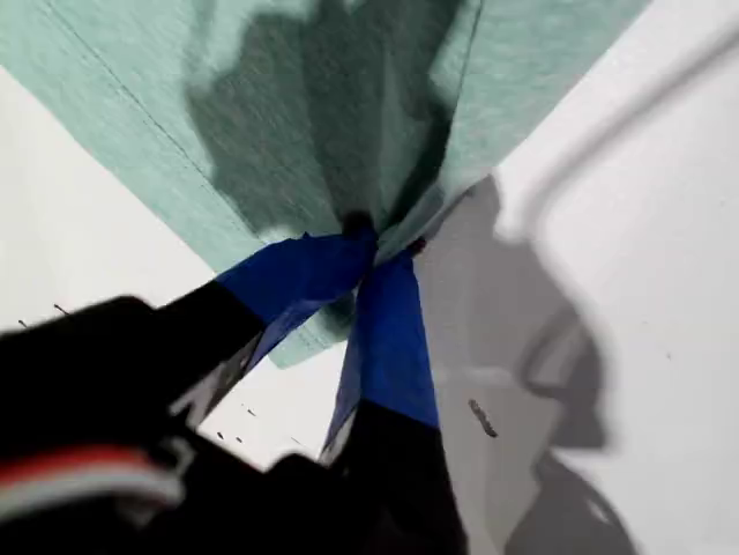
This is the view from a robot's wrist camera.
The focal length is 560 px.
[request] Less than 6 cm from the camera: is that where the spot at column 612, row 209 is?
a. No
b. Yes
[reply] a. No
